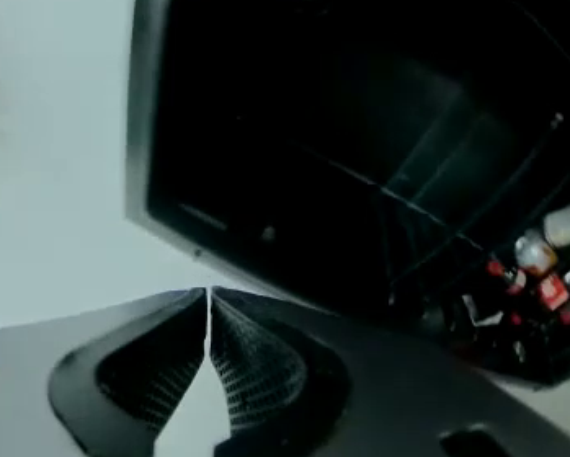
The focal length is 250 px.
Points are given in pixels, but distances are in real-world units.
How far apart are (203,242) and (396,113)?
1.221ft

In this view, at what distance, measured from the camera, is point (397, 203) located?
51.6 centimetres

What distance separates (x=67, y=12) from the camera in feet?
1.089

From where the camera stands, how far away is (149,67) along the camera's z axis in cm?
13.1

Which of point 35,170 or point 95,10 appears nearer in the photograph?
point 95,10

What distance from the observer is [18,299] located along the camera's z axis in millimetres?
542

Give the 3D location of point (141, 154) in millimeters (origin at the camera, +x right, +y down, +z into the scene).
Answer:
(-129, -64, 190)

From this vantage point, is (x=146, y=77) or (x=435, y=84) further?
(x=435, y=84)

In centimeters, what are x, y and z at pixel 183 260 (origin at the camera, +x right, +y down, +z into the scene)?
(-38.0, 13.6, 91.6)

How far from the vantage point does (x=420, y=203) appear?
0.524 m

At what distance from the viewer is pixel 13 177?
0.678 meters

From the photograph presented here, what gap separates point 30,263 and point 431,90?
4.027 feet

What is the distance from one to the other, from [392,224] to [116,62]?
0.774 meters

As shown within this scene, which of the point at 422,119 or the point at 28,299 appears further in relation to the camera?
the point at 28,299

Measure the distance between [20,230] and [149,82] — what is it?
103.9 cm

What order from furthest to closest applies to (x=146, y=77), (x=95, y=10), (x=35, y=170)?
(x=35, y=170)
(x=95, y=10)
(x=146, y=77)

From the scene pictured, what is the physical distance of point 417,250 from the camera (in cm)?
45.6

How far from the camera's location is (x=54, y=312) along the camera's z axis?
600 millimetres

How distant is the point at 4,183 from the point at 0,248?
0.355 metres

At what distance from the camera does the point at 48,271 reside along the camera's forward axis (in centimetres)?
63.8

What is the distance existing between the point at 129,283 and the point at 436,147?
3.130 feet

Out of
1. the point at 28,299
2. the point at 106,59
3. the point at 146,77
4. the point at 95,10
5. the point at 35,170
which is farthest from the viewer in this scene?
the point at 35,170

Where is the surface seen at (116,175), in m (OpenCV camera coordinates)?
(-0.647, -0.182, 0.797)
